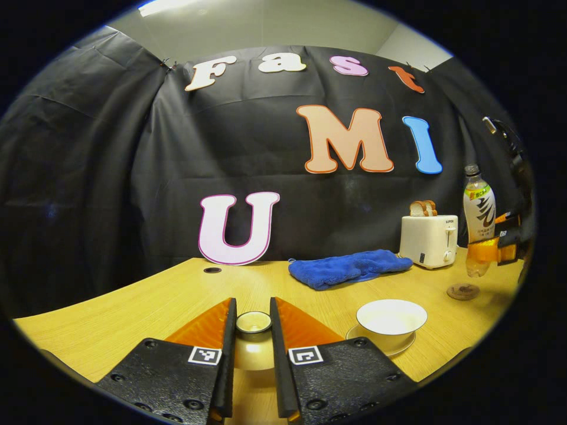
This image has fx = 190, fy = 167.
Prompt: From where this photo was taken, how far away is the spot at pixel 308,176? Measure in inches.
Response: 26.4

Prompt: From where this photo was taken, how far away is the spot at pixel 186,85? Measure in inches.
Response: 26.0

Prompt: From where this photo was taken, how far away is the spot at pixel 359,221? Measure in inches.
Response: 26.2

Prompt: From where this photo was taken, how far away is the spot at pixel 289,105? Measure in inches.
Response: 26.2

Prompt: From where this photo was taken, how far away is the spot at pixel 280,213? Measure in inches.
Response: 26.9

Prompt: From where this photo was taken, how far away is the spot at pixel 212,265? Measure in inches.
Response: 21.9

